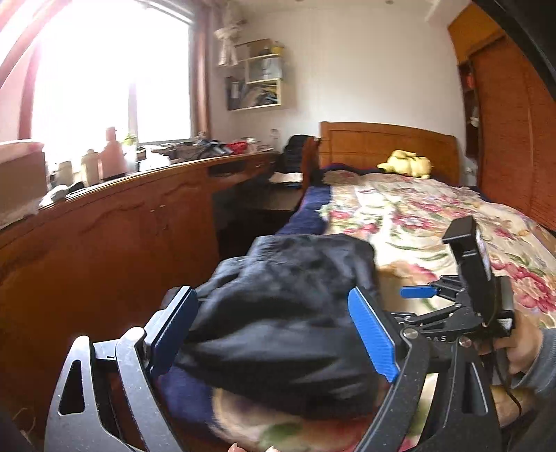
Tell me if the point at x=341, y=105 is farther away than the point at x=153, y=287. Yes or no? Yes
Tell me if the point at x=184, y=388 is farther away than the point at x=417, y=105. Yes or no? No
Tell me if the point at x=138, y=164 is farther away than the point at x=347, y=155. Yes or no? No
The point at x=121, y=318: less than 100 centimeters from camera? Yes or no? Yes
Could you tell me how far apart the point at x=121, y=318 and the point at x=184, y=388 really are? 55.6 centimeters
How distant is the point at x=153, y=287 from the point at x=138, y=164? 56.3 centimeters
